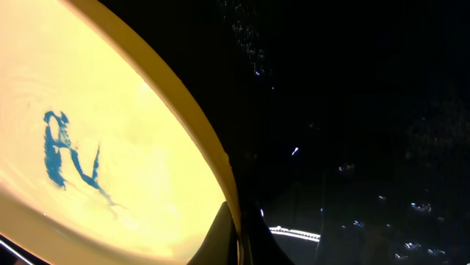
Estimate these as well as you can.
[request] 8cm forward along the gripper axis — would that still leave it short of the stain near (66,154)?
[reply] no
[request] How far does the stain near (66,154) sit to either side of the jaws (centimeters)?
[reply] 8.7 left
